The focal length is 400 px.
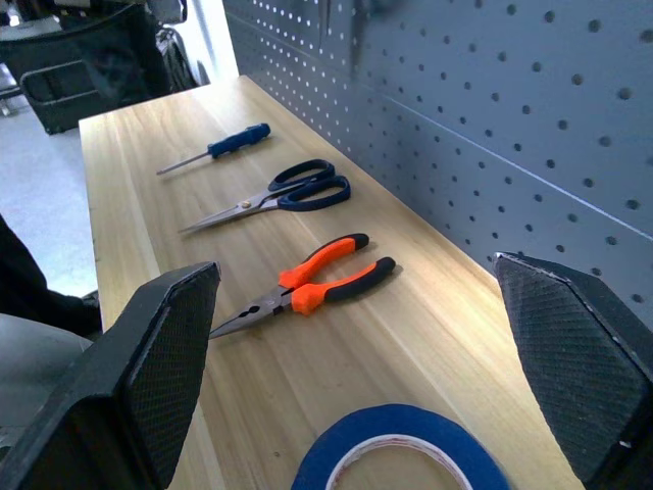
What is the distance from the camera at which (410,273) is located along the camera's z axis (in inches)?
13.19

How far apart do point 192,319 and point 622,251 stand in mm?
253

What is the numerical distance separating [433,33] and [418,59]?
0.087 ft

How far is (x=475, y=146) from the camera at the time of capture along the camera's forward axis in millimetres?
305

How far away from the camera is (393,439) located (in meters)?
0.236

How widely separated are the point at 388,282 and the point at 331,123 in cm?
25.6

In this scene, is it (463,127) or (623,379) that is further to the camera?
(463,127)

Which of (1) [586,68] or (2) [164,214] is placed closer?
(1) [586,68]

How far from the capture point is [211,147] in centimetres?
51.3

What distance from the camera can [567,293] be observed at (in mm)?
74

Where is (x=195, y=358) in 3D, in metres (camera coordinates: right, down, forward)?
(-0.026, 0.024, 0.083)

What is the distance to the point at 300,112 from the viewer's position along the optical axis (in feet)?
1.879

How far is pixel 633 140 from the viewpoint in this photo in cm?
20.3

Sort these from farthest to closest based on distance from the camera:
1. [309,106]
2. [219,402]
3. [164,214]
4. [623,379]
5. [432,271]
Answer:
[309,106], [164,214], [432,271], [219,402], [623,379]

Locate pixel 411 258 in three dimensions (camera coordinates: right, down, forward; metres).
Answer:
(0.078, 0.013, 0.347)

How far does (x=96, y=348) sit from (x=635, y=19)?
24.5 cm

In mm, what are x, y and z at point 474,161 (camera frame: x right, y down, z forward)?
(121, -65, 314)

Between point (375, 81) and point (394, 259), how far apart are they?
6.95 inches

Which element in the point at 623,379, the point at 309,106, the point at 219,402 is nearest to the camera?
the point at 623,379

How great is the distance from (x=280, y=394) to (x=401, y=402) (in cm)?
8.0

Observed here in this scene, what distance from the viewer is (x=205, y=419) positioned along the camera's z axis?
260mm

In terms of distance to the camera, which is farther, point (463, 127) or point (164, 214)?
point (164, 214)

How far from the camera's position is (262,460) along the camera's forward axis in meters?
0.238
